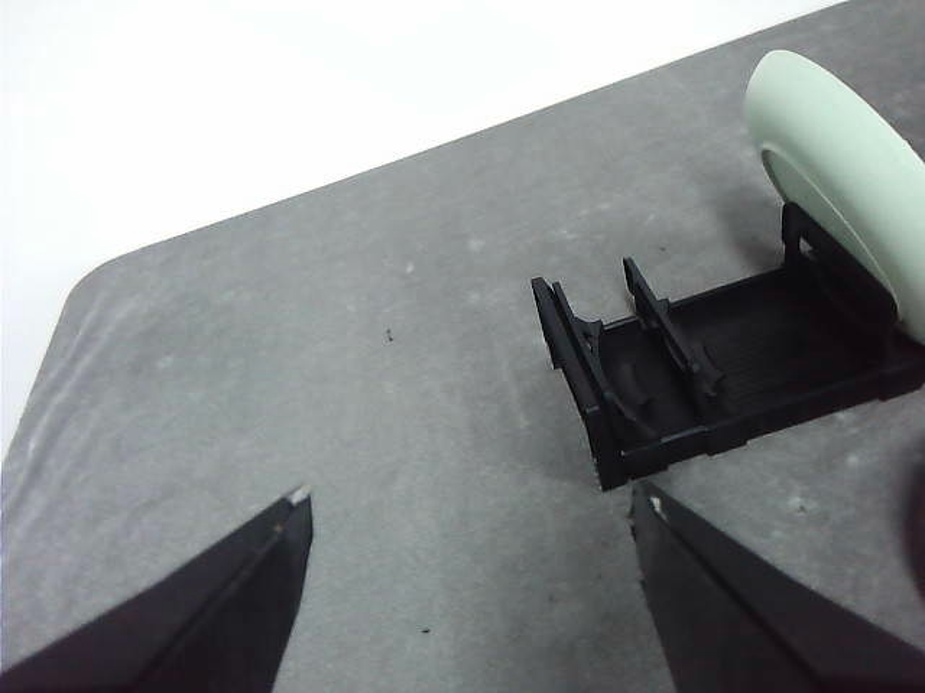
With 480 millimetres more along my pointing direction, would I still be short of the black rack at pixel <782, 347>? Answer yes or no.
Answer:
no
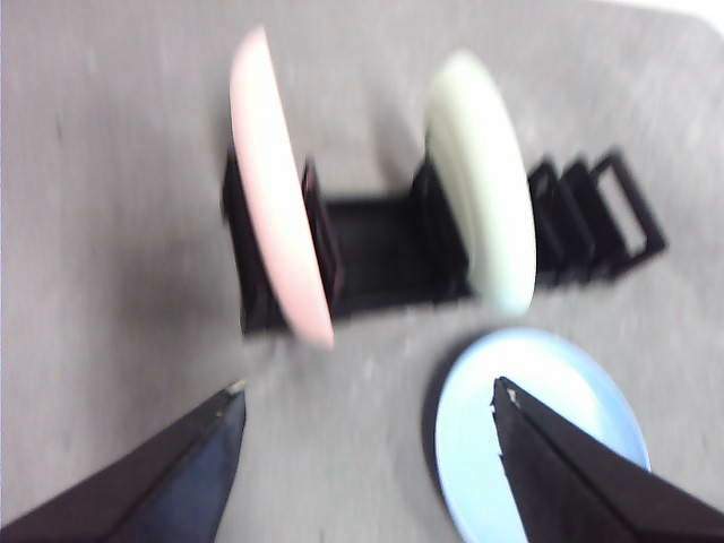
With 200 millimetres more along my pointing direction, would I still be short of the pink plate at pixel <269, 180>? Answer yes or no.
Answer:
no
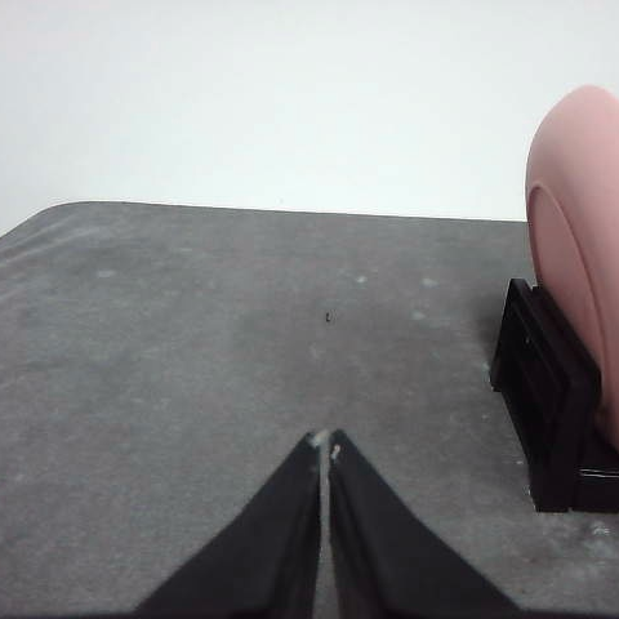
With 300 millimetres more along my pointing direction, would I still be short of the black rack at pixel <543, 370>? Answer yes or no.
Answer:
no
